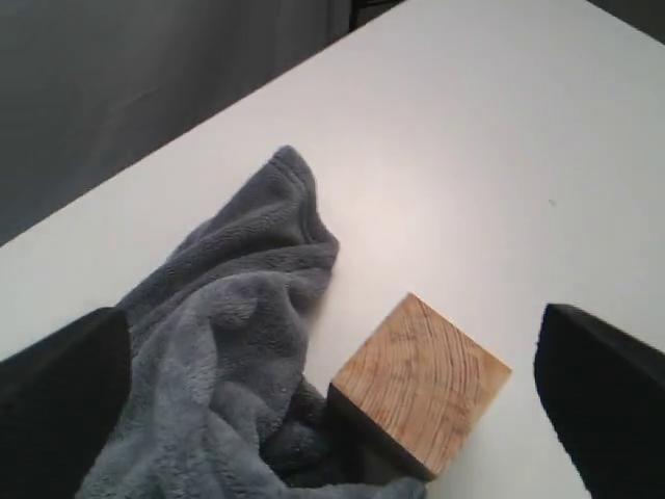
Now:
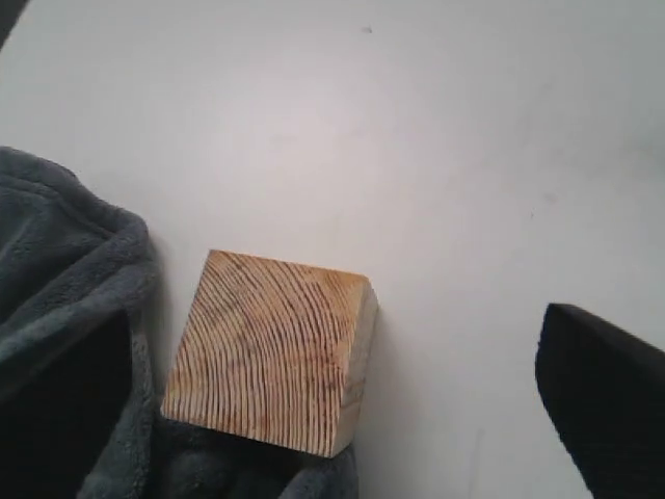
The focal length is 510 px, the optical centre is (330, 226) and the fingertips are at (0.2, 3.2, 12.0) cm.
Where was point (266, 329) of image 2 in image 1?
[427, 367]
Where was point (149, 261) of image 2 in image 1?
[330, 273]
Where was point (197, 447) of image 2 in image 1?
[309, 423]
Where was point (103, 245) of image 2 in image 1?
[312, 246]
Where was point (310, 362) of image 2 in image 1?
[450, 406]
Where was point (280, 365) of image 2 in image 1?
[427, 396]
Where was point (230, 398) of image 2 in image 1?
[384, 398]
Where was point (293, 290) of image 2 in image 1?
[457, 352]
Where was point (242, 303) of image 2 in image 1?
[418, 340]
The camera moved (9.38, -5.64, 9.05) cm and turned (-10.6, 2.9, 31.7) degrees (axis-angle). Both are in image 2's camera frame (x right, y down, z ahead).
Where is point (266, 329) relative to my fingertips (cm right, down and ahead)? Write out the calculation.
Same point in image 1: (427, 367)
Lens distortion: small
Without the rotation = (427, 367) rotated by (10.6, -2.9, -31.7) degrees = (432, 211)
Disparity in x = 432 - 266 = 166 px
Pixels from centre = 432 - 330 = 102 px
Depth = (focal length * move right - pixels from centre * move ahead) / disparity = (510 * 9.38 - 102 * 9.05) / 166 = (4783.8 - 923.1) / 166 = 3860.7 / 166 = 23.3 cm
Right of the camera = (x - centre x) * depth / focal length = (266 - 330) * 23.3 / 510 = -2.9 cm
Down from the camera = (y - centre y) * depth / focal length = (329 - 226) * 23.3 / 510 = 4.7 cm
Offset = (right, down, depth) - fingertips = (-2.9, 4.7, 23.3) - (0.2, 3.2, 12.0) = (-3.1, 1.5, 11.3) cm
Between the fingers? no
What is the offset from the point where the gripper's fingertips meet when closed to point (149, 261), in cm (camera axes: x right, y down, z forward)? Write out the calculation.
Same point in image 1: (330, 273)
Lens distortion: small
Without the rotation = (330, 273) rotated by (10.6, -2.9, -31.7) degrees = (305, 183)
Disparity in x = 305 - 149 = 156 px
Pixels from centre = 305 - 330 = -25 px
Depth = (focal length * move right - pixels from centre * move ahead) / disparity = (510 * 9.38 - (-25) * 9.05) / 156 = (4783.8 - (-226.25)) / 156 = 5010.05 / 156 = 32.1 cm
Right of the camera = (x - centre x) * depth / focal length = (149 - 330) * 32.1 / 510 = -11.4 cm
Down from the camera = (y - centre y) * depth / focal length = (261 - 226) * 32.1 / 510 = 2.2 cm
Offset = (right, down, depth) - fingertips = (-11.4, 2.2, 32.1) - (0.2, 3.2, 12.0) = (-11.6, -1.0, 20.1) cm
Between the fingers? no
